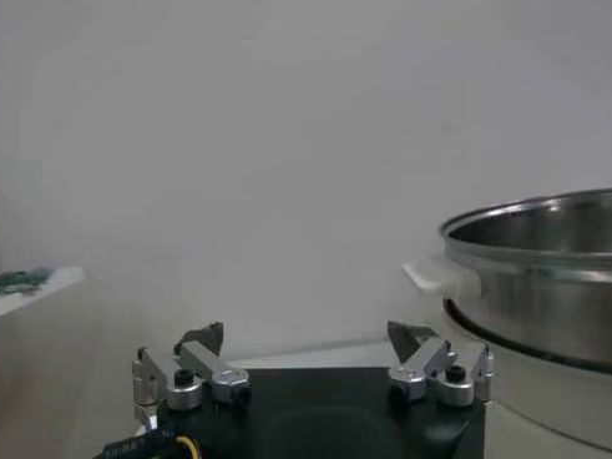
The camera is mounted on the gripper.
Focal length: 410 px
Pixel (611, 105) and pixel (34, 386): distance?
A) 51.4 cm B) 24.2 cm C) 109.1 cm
C) 109.1 cm
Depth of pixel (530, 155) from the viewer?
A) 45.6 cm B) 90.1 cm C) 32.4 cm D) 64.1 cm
D) 64.1 cm
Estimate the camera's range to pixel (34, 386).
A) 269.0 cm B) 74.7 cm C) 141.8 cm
B) 74.7 cm
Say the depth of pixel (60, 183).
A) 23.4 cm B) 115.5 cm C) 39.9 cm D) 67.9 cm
D) 67.9 cm
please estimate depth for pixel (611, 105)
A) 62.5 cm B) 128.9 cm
A) 62.5 cm
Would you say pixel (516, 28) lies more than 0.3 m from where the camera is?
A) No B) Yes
B) Yes
